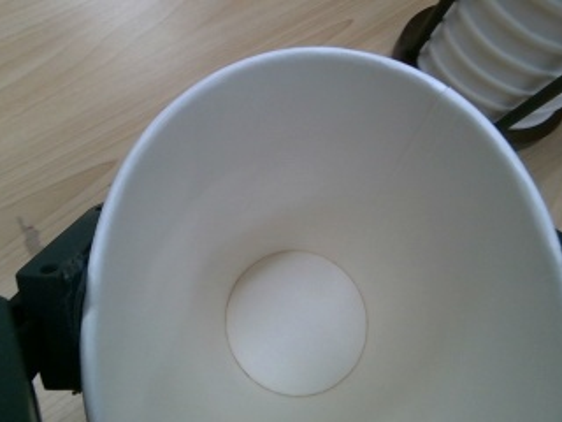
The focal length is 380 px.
Please tell me the depth of point (85, 111) as seen from the camera. (in metres) Answer in JSON. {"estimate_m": 0.199}
which is nearer, point (151, 43) or point (21, 208)
Answer in JSON. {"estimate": "point (21, 208)"}
Depth estimate for point (69, 340), please. (in metres) Answer in JSON. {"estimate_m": 0.064}
